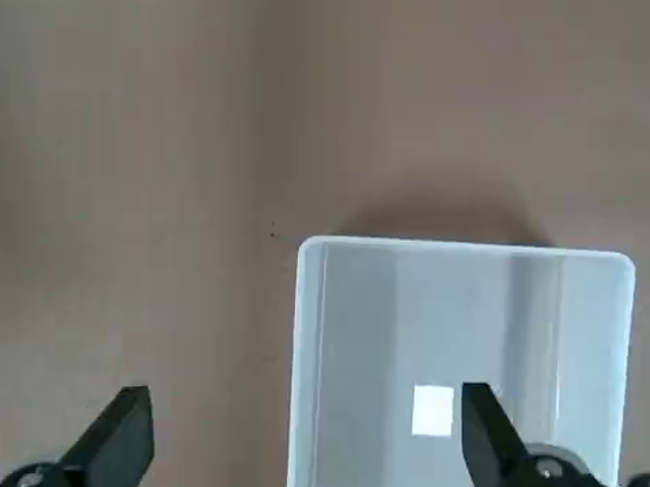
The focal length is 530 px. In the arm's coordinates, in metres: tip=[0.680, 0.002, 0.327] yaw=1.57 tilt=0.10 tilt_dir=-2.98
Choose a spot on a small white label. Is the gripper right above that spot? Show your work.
Small white label: at (434, 399)
Where the gripper would land: (338, 259)
Gap right in the image ≈ 0.086 m
Gap up in the image ≈ -0.127 m
Image right, in the arm's axes = (cos(yaw), sin(yaw)) = (cos(1.57), sin(1.57)) = (0.001, 1.000)
Image up, in the arm's axes = (-sin(yaw), cos(yaw)) = (-1.000, 0.001)
Move = gap right · image right + gap up · image up = 0.086 · (0.001, 1.000) + (-0.127) · (-1.000, 0.001) = (0.127, 0.086) m
Goal = tip + move = (0.680, 0.002) + (0.127, 0.086) = (0.807, 0.088) m
Length of the move = √(0.127² + 0.086²) = 0.153 m
Lined up (within 0.02 m)? 0.153 ≥ 0.02, so no
